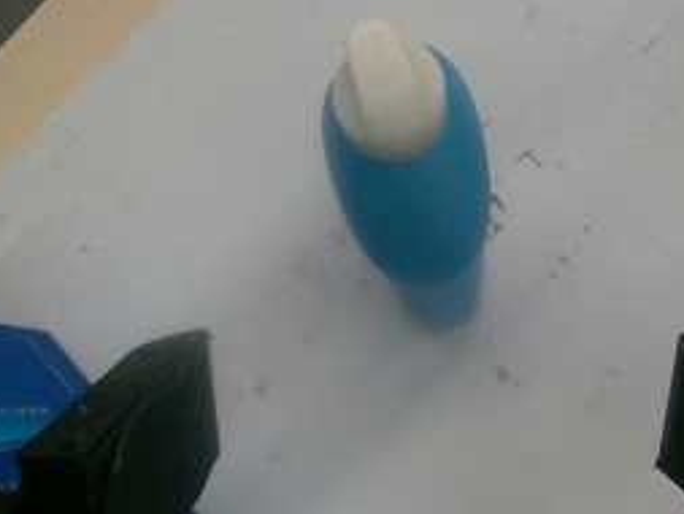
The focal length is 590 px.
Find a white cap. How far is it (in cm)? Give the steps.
Location: (387, 85)
Edge pixels: (331, 90), (444, 90)
Apparent size = 444 - 331 = 113 px
Actual size ≈ 3.2 cm
Depth = focal length · actual size / apparent size = 590 · 3.2 / 113 = 16.7 cm
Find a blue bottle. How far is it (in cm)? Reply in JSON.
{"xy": [404, 147], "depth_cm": 16.9}
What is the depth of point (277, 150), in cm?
37.6
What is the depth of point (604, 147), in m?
0.345
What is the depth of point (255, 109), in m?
0.382
